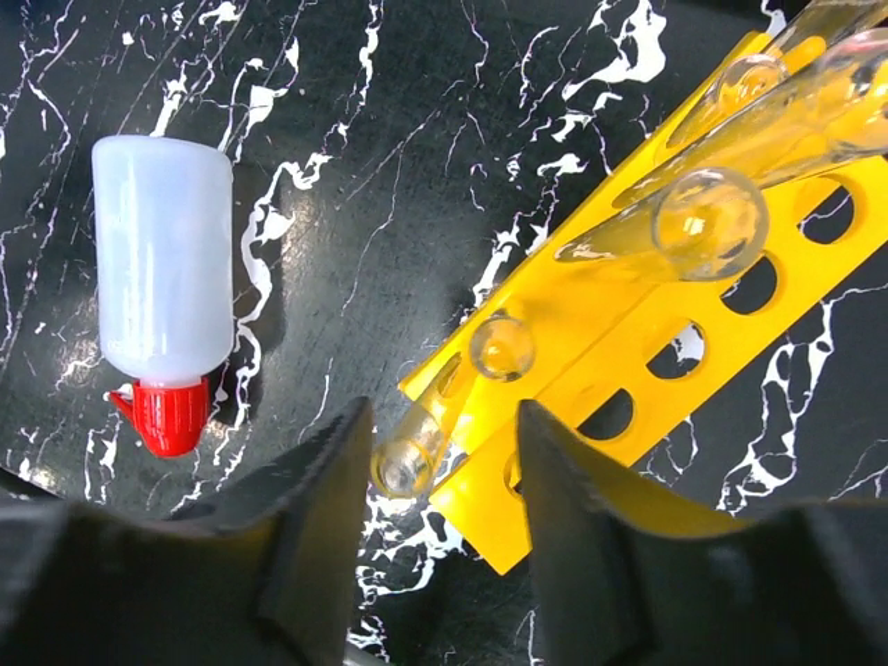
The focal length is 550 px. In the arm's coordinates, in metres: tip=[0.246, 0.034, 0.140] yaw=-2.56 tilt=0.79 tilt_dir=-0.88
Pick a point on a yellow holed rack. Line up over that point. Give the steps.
Yellow holed rack: at (600, 332)
Spot straight below the gripper: (473, 355)
Error right in the picture ≈ 0.048 m
Error up in the picture ≈ 0.019 m
Picture right, in the arm's axes = (cos(yaw), sin(yaw)) = (cos(-2.56), sin(-2.56)) = (-0.836, -0.549)
Picture up, in the arm's axes = (-sin(yaw), cos(yaw)) = (0.549, -0.836)
Move = error right × picture right + error up × picture up = 0.048 × (-0.836, -0.549) + 0.019 × (0.549, -0.836) = (-0.030, -0.042) m
New position = tip + move = (0.246, 0.034) + (-0.030, -0.042) = (0.216, -0.008) m
Distance to move = √((-0.030)² + (-0.042)²) = 0.052 m
Lined up already (within 0.02 m)? 0.052 ≥ 0.02, so no
